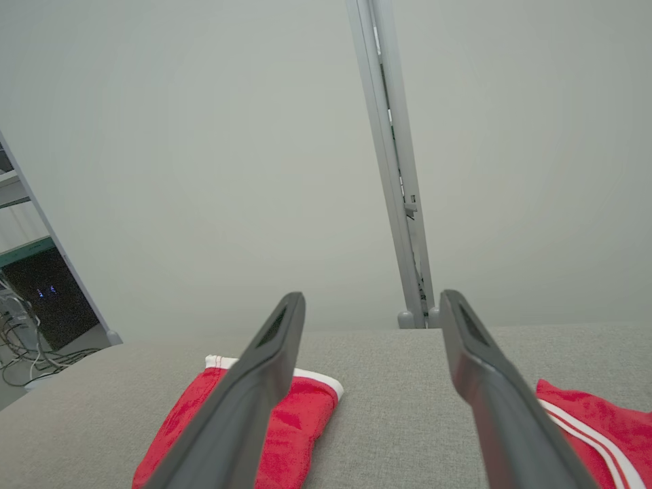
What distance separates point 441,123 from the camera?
592mm

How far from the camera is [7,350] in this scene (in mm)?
1428

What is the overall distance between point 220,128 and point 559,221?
0.71m

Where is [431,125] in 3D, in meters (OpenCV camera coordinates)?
(0.195, -0.220, 0.599)

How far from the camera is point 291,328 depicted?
0.09m

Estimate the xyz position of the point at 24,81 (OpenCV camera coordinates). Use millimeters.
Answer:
(-740, -402, 872)

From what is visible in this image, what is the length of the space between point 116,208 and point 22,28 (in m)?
0.46

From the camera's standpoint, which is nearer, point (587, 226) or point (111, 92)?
point (587, 226)

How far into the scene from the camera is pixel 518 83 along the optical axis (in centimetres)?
51.8

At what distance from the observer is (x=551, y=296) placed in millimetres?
629

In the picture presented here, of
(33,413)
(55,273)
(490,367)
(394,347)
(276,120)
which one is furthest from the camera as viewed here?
(55,273)

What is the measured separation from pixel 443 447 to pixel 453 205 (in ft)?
1.53

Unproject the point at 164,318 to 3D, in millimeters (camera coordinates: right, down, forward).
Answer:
(-473, 219, 1042)

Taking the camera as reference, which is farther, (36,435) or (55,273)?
(55,273)

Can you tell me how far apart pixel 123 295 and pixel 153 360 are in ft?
1.84

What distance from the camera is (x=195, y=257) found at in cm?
90.8

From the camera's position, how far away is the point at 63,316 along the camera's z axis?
152.8 centimetres

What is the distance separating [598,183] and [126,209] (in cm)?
106.2

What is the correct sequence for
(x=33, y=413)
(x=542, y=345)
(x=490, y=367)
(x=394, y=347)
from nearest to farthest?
(x=490, y=367) < (x=542, y=345) < (x=394, y=347) < (x=33, y=413)

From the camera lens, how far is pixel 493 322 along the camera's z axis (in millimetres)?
700

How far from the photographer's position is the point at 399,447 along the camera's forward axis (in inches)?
11.38

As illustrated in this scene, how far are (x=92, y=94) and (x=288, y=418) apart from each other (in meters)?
0.87

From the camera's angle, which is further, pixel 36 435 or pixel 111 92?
pixel 111 92
